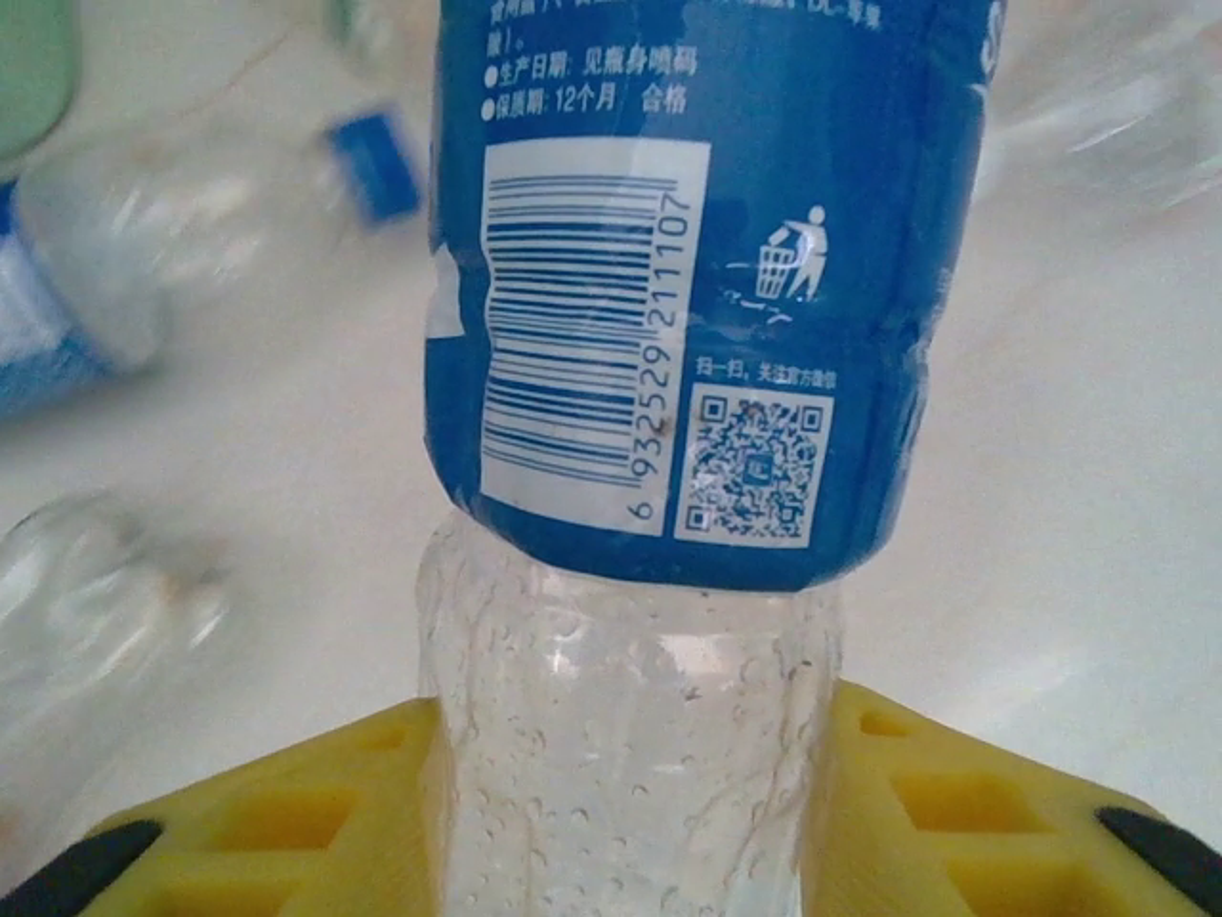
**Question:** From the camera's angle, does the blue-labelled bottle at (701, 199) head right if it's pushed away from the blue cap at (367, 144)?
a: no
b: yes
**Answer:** b

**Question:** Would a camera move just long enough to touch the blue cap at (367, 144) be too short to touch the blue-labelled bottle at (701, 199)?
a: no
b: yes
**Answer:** a

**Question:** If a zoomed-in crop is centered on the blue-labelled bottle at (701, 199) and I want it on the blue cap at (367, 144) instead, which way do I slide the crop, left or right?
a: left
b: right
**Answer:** a

